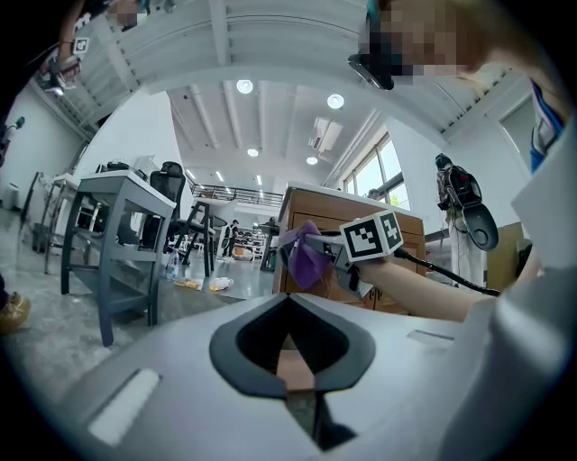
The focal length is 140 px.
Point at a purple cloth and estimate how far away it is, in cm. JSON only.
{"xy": [307, 265], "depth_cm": 33.1}
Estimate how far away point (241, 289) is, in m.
0.885
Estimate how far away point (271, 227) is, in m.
2.332
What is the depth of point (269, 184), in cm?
777.0
